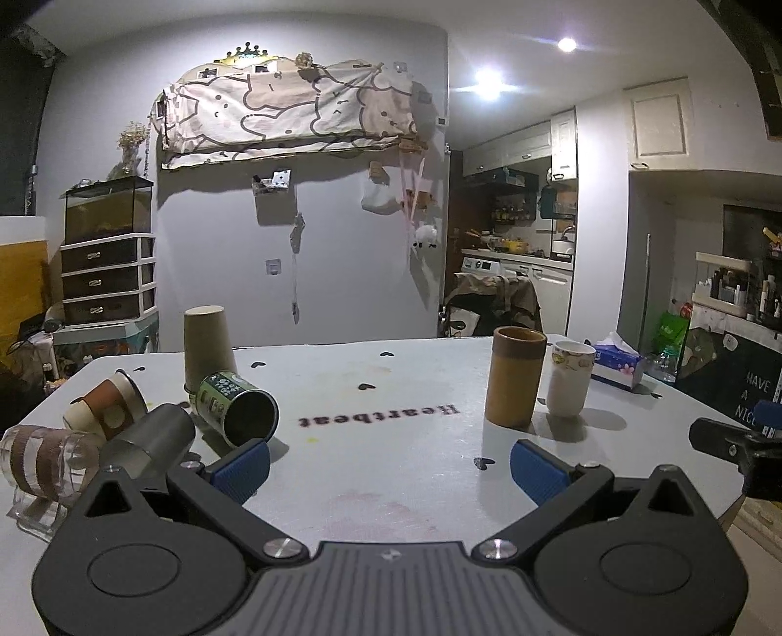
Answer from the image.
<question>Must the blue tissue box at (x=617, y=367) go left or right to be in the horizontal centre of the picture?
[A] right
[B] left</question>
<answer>[B]</answer>
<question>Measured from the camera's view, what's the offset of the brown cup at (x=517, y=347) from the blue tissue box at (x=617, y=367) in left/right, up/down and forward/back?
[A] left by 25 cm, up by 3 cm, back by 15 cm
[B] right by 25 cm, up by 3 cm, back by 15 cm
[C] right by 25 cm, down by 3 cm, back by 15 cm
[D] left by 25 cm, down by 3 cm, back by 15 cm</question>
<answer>[A]</answer>
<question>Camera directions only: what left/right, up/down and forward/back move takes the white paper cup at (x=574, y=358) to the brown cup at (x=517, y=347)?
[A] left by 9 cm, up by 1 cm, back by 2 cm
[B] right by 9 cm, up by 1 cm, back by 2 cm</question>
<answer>[A]</answer>
